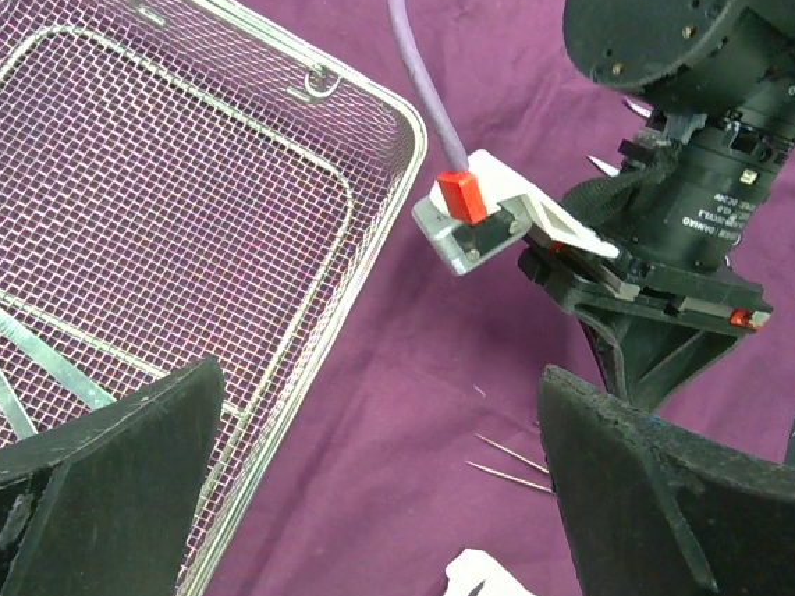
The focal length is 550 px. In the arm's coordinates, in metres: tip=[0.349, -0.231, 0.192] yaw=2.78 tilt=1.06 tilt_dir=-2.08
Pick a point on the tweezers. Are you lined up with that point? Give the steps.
Tweezers: pixel (486, 440)
Spot straight below the gripper: (304, 391)
Offset right in the image ~ 0.113 m
Offset up in the image ~ -0.028 m
Image right, in the arm's axes = (cos(yaw), sin(yaw)) = (cos(2.78), sin(2.78)) = (-0.935, 0.354)
Image up, in the arm's axes = (-sin(yaw), cos(yaw)) = (-0.354, -0.935)
Move = offset right * image right + offset up * image up = 0.113 * (-0.935, 0.354) + (-0.028) * (-0.354, -0.935) = (-0.096, 0.066) m
Goal = tip + move = (0.349, -0.231) + (-0.096, 0.066) = (0.253, -0.165) m
Distance to move = sqrt((-0.096)**2 + 0.066**2) = 0.116 m
Lined up (within 0.02 m)? 0.116 >= 0.02, so no
